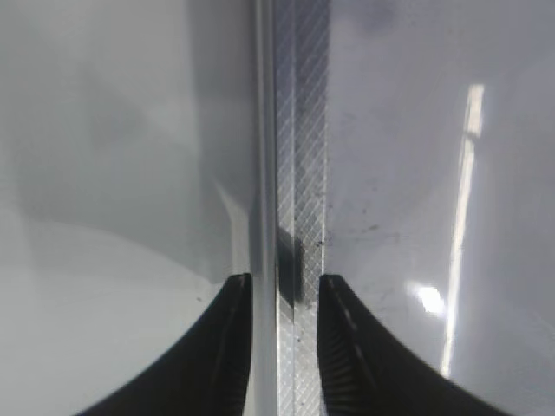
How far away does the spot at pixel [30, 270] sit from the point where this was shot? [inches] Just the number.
4.5
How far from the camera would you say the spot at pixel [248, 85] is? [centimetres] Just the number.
11.7
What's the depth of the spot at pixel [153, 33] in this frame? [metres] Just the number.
0.106
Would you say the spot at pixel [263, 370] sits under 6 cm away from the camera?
no
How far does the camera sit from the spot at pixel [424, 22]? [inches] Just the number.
4.7
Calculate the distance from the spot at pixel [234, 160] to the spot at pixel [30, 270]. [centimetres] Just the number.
6.1
